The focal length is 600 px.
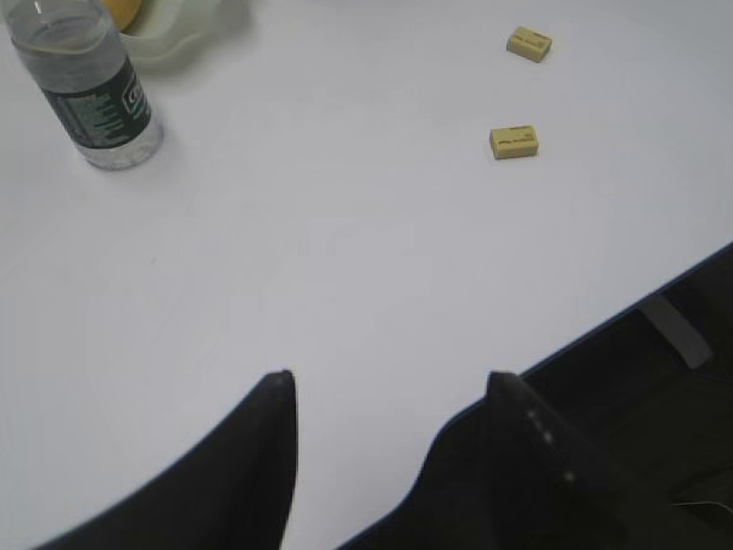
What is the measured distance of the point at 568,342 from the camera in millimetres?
365

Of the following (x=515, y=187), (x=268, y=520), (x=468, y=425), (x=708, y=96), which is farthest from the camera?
(x=708, y=96)

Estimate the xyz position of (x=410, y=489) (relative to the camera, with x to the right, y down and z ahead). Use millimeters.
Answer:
(24, 114, 323)

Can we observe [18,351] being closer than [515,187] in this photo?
Yes

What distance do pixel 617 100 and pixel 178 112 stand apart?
34.7cm

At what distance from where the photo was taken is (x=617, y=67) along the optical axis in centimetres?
49.1

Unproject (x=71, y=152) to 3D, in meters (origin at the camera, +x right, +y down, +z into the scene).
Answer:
(-0.219, -0.091, 0.449)

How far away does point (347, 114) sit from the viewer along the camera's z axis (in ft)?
1.532

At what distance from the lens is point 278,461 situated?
0.103m

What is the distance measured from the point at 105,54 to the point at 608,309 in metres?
0.351

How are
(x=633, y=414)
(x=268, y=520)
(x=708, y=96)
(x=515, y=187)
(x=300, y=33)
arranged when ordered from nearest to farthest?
(x=268, y=520) → (x=515, y=187) → (x=708, y=96) → (x=300, y=33) → (x=633, y=414)

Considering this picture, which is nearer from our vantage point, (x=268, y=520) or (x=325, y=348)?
(x=268, y=520)

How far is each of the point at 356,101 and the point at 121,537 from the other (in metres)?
0.440

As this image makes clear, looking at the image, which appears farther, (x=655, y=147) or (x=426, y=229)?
(x=655, y=147)

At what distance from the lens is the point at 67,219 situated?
1.366ft

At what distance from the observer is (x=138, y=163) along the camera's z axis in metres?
0.441

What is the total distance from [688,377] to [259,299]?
93.1cm

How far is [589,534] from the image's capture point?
0.068 metres

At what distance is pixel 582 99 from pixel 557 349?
22.2 centimetres

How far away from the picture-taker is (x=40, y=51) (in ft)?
1.154

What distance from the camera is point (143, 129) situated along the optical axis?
0.427 metres

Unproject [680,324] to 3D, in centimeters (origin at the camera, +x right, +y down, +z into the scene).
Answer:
(55.0, 8.6, 105.5)

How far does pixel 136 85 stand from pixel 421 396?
0.283 meters
